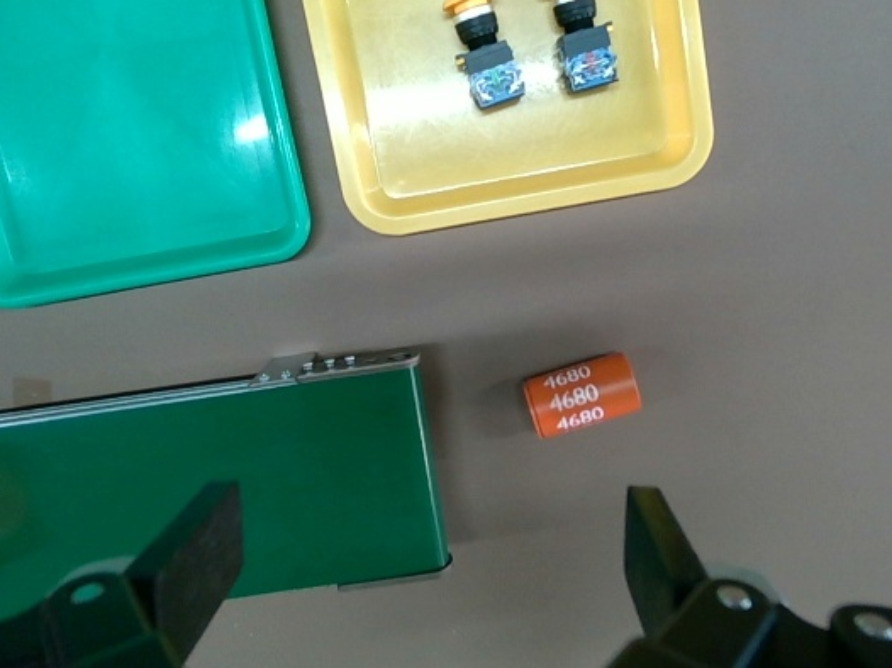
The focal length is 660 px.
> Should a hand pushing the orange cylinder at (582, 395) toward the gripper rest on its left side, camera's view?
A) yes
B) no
B
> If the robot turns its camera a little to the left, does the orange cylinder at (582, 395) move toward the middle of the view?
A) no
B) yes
A
